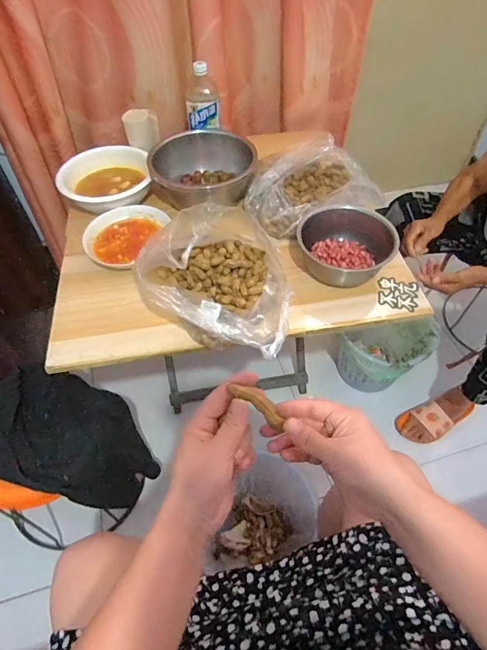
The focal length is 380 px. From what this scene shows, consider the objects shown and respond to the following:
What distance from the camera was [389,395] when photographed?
125.1 cm

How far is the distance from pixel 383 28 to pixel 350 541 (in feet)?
6.28

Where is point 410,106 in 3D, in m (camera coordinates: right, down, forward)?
(0.784, -1.027, 1.804)

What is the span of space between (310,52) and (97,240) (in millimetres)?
742

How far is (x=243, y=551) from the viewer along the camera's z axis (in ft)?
2.81

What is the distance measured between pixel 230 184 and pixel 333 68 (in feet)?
1.84

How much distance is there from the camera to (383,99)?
184.8 centimetres

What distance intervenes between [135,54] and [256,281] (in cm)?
67.9

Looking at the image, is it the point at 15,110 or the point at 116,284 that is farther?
the point at 15,110

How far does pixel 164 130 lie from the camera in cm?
103.9

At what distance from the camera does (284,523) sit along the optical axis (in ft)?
2.93

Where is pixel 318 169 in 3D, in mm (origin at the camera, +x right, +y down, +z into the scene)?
(180, -372, 918)

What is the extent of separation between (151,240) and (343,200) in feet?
1.33

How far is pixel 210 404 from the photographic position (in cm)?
34.8

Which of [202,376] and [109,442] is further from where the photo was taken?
[202,376]

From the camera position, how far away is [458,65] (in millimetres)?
1541

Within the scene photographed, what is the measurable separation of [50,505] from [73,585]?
56.0cm

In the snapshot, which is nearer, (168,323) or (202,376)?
(168,323)

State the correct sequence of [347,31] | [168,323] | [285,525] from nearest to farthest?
[168,323] < [285,525] < [347,31]

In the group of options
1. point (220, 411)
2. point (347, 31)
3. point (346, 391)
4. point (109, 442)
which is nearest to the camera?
point (220, 411)

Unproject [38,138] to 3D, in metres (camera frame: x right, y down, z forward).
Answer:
(-0.550, -0.499, 1.028)

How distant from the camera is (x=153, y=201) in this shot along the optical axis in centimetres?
91.2

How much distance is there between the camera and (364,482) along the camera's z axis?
1.051ft
